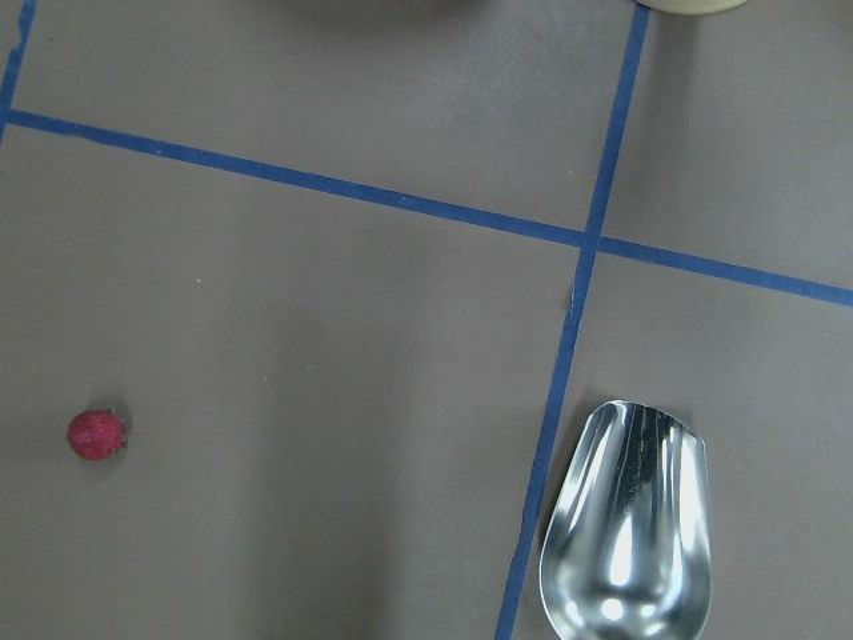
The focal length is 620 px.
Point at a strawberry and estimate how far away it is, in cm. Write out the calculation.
Location: (96, 432)
Edge pixels: (95, 410), (95, 459)
Size in pixels = 459 − 410 = 49 px
Real size ≈ 3.0 cm
Depth = focal length × real size / size in pixels = 620 × 3.0 / 49 = 38.0 cm
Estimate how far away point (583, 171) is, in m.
0.398
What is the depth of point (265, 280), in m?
0.401
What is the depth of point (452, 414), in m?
0.394
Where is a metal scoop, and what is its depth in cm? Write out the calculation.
Location: (627, 552)
Edge pixels: (551, 520), (708, 520)
Size in pixels = 708 − 551 = 157 px
Real size ≈ 9.4 cm
Depth = focal length × real size / size in pixels = 620 × 9.4 / 157 = 37.1 cm
